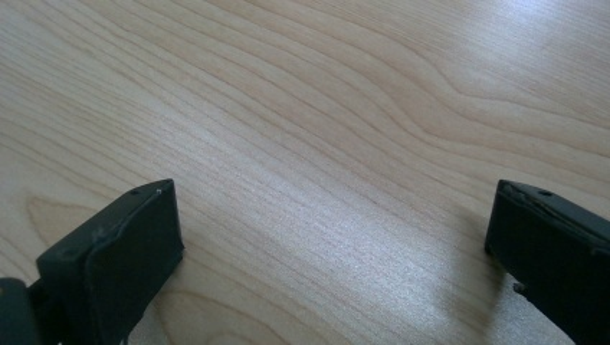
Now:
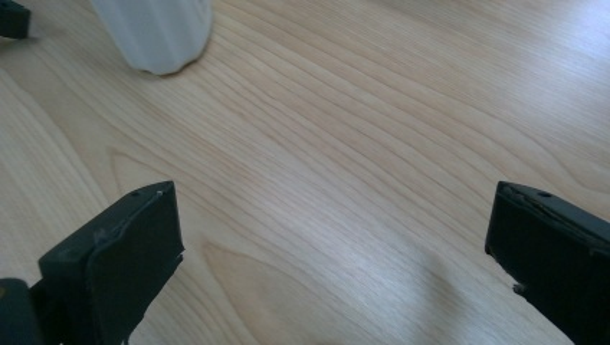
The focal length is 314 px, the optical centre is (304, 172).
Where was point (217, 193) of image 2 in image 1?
[51, 141]
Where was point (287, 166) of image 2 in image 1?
[138, 103]
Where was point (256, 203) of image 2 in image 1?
[98, 147]
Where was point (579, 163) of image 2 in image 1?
[458, 72]
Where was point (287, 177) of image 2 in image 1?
[137, 115]
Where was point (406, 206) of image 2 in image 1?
[272, 133]
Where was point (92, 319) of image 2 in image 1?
on the gripper
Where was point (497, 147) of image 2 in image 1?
[375, 62]
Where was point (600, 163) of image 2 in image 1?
[478, 70]
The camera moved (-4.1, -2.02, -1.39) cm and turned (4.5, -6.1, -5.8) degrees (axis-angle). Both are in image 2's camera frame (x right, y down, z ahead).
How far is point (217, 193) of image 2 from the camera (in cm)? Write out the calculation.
In image 1: (51, 141)
Lens distortion: small
Corrected for the turn = (51, 141) rotated by (-4.5, 6.1, 5.8) degrees = (106, 145)
Shift in x = 106 − 217 = -111 px
Pixels from centre = 106 − 304 = -198 px
Depth = (focal length × move right − pixels from centre × move ahead) ÷ shift = (314 × (-4.1) − (-198) × (-1.39)) ÷ (-111) = (-1287.4 − 275.22) ÷ (-111) = -1562.62 ÷ (-111) = 14.1 cm
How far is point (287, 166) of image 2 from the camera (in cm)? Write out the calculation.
In image 1: (138, 103)
Lens distortion: small
Corrected for the turn = (138, 103) rotated by (-4.5, 6.1, 5.8) degrees = (187, 117)
Shift in x = 187 − 287 = -100 px
Pixels from centre = 187 − 304 = -117 px
Depth = (focal length × move right − pixels from centre × move ahead) ÷ shift = (314 × (-4.1) − (-117) × (-1.39)) ÷ (-100) = (-1287.4 − 162.63) ÷ (-100) = -1450.03 ÷ (-100) = 14.5 cm
